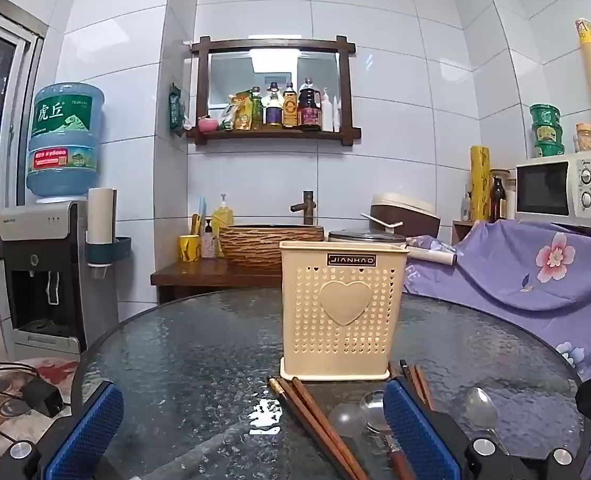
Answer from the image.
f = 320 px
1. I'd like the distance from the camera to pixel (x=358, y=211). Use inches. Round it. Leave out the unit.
58
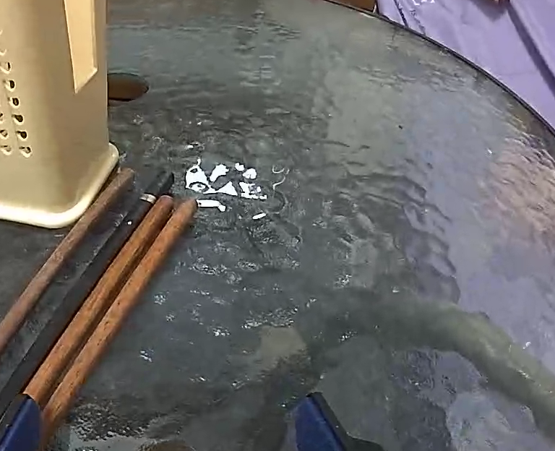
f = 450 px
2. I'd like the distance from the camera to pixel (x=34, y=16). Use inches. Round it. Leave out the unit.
4
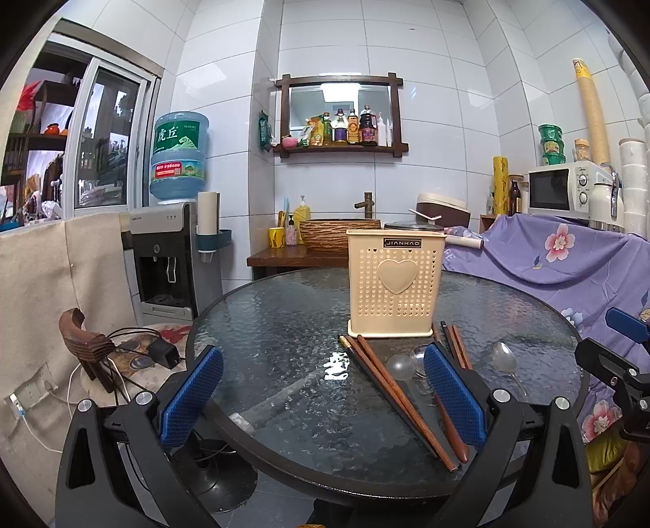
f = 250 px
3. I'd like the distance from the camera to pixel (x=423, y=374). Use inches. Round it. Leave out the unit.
10
